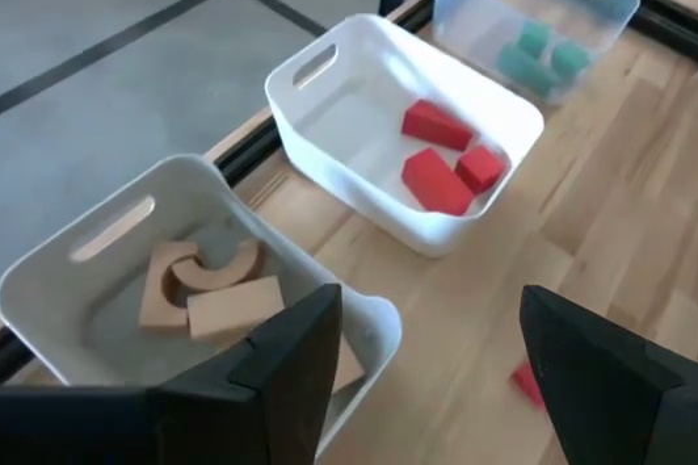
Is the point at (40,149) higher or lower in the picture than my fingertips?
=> The point at (40,149) is higher in the picture.
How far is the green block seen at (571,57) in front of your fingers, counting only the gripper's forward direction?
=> Roughly 36.4 centimetres ahead of the tips.
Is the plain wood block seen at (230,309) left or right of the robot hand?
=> Should be left.
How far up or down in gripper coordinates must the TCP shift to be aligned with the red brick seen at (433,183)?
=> You'd move 2.9 centimetres down.
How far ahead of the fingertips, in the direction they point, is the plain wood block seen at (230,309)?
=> About 15.8 centimetres along the axis.
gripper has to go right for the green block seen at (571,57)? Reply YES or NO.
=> YES.
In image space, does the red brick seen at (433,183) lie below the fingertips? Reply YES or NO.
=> NO.
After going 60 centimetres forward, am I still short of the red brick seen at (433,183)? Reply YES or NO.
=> NO.
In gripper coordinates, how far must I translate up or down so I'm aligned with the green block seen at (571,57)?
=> It's 7.6 centimetres up in the gripper's frame.
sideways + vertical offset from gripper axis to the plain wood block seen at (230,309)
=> It's 12.7 centimetres left and 9.3 centimetres down.
